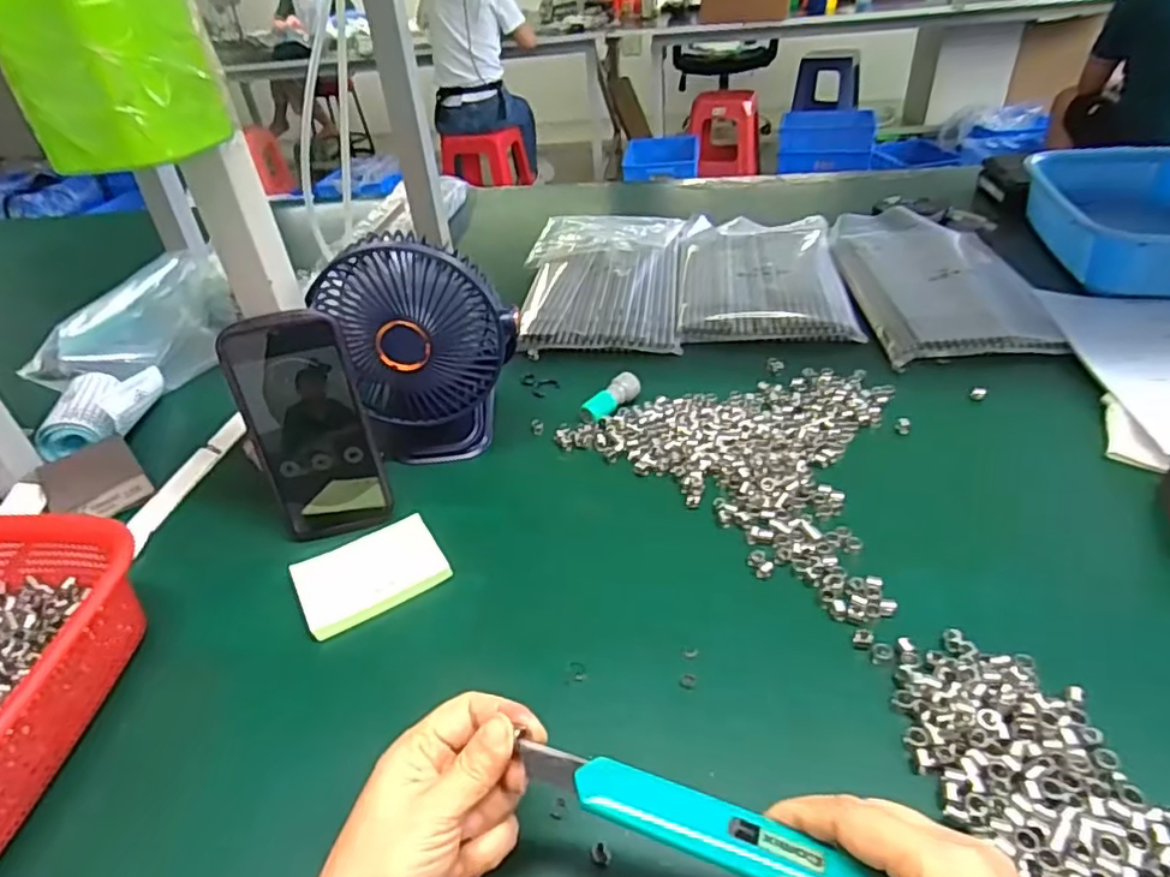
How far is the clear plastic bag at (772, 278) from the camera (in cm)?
82.7
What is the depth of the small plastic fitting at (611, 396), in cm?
61.8
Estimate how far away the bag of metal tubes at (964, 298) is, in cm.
76.4
